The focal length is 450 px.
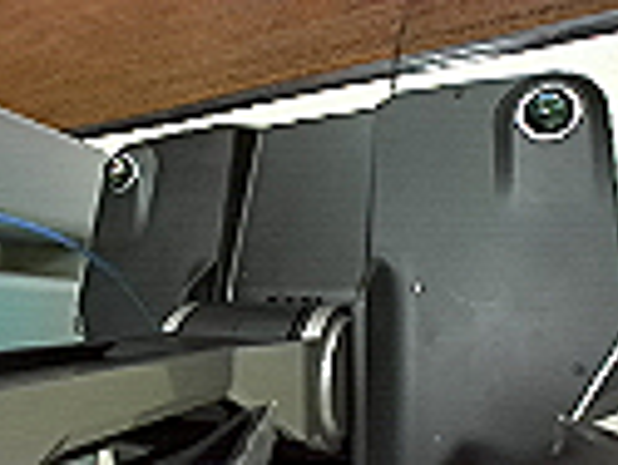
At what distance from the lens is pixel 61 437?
0.19 meters

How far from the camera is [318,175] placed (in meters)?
0.54

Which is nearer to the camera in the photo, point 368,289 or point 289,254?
point 368,289

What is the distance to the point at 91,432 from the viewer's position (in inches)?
7.89

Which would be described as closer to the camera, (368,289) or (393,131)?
(368,289)

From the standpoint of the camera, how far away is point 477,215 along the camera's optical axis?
414mm

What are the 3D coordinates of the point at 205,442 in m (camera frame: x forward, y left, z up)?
(0.116, 0.026, -0.054)

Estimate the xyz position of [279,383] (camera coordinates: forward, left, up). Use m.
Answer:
(0.322, 0.021, -0.108)

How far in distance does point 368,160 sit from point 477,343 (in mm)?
237

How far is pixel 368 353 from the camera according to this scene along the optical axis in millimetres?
414

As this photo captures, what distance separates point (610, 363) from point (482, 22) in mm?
578

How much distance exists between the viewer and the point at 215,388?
0.887 ft

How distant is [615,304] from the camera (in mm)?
351

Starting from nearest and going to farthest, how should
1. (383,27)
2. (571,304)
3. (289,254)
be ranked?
1. (571,304)
2. (289,254)
3. (383,27)

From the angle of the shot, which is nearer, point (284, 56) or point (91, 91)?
point (284, 56)

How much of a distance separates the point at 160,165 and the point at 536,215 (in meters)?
0.47

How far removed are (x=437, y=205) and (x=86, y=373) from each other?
33.1cm

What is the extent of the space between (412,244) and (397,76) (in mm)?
459

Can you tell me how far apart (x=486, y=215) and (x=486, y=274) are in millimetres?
57

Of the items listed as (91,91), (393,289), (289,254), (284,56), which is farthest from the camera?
(91,91)

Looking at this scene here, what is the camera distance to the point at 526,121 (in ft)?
1.33

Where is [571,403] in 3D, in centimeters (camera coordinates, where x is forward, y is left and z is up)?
(34.9, -21.4, -14.0)

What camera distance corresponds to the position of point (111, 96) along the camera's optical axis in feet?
3.73
